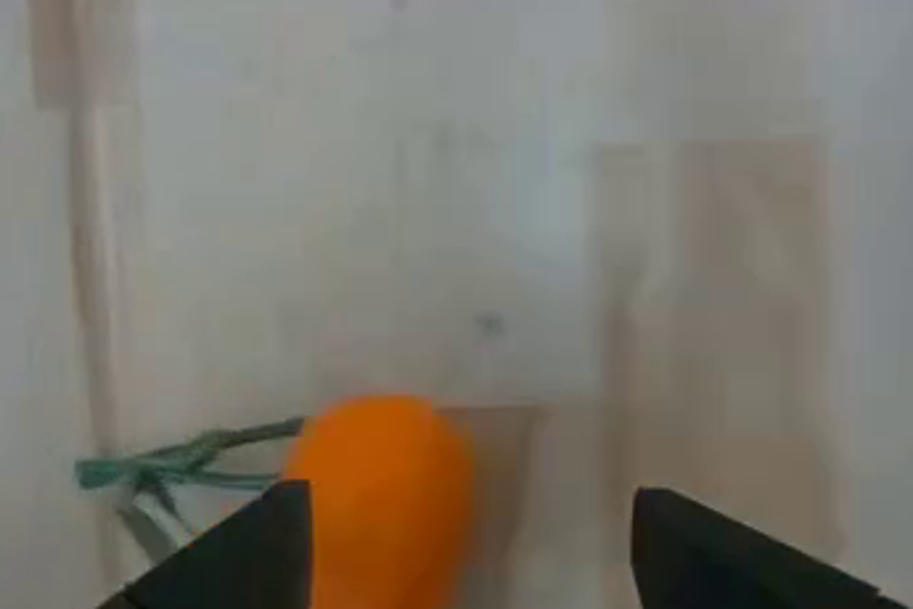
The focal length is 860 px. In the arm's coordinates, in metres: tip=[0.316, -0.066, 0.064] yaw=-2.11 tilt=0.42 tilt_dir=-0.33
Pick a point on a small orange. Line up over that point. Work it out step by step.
Small orange: at (379, 456)
Going straight down, the gripper lands at: (476, 498)
Error right in the picture ≈ -0.016 m
Error up in the picture ≈ 0.007 m
Picture right, in the arm's axes = (cos(yaw), sin(yaw)) = (cos(-2.11), sin(-2.11)) = (-0.513, -0.858)
Picture up, in the arm's axes = (-sin(yaw), cos(yaw)) = (0.858, -0.513)
Move = error right * picture right + error up * picture up = -0.016 * (-0.513, -0.858) + 0.007 * (0.858, -0.513) = (0.014, 0.010) m
Target = tip + move = (0.316, -0.066) + (0.014, 0.010) = (0.330, -0.056) m
Distance to move = sqrt(0.014^2 + 0.010^2) = 0.017 m
Lined up before moving (within 0.02 m)? 0.017 < 0.02, so yes
